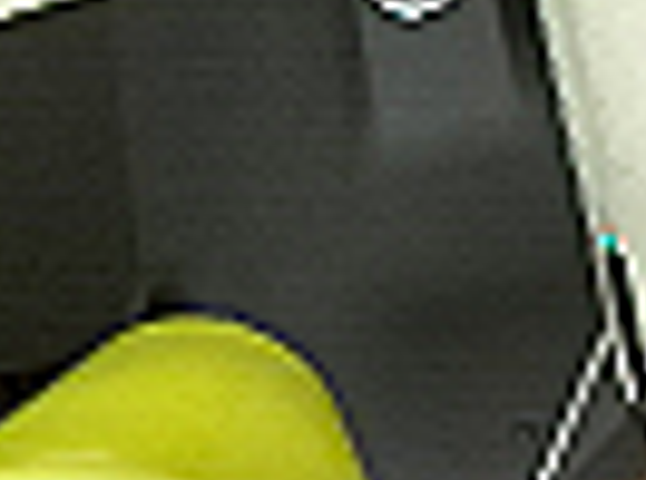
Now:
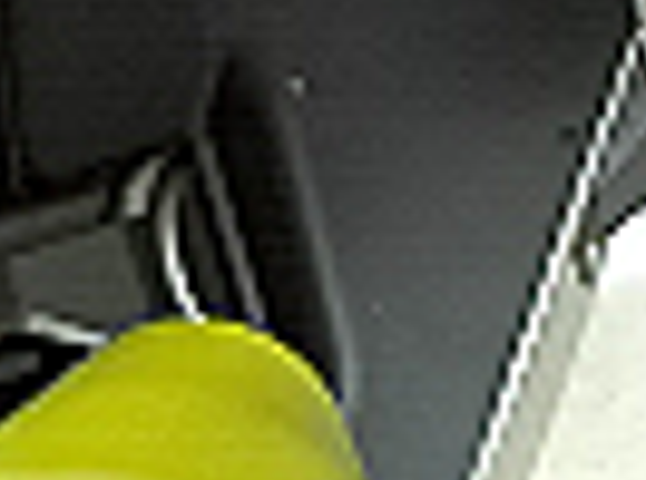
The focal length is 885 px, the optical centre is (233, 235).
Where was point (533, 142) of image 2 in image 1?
[487, 436]
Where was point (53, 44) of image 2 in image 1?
out of view
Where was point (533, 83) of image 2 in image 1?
[491, 371]
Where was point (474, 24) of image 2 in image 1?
[434, 298]
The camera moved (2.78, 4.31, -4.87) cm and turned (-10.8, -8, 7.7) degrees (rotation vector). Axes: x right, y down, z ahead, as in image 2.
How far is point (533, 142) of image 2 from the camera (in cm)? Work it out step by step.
In image 1: (487, 436)
Lens distortion: small
Corrected for the turn = (487, 436) rotated by (10.8, 8, -7.7) degrees = (635, 227)
Disparity in x = 635 - 533 = 102 px
Pixels from centre = 635 - 233 = 402 px
Depth = (focal length × move right - pixels from centre × move ahead) / disparity = (885 × 2.78 - 402 × (-4.87)) / 102 = (2460.3 - (-1957.74)) / 102 = 4418.04 / 102 = 43.3 cm
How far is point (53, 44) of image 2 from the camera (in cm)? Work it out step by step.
In image 1: out of view, so can't triangulate
Estimated depth ≈ 62.7 cm
